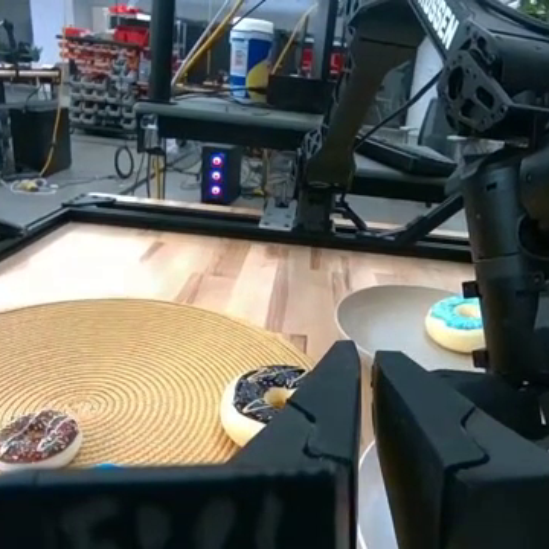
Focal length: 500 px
<question>For the TCP to reach the dark chocolate donut near (269, 378), what translation is needed in the TCP frame?</question>
<answer>Head 5.3 cm to the left, 13.7 cm down and 21.9 cm forward.</answer>
<question>Is the small blue donut near (446, 307) on the gripper's right or left side?</question>
<answer>Right.</answer>
<question>Robot, how far forward along the approach axis is the small blue donut near (446, 307) from your fingertips?</question>
<answer>Approx. 39.5 cm.</answer>
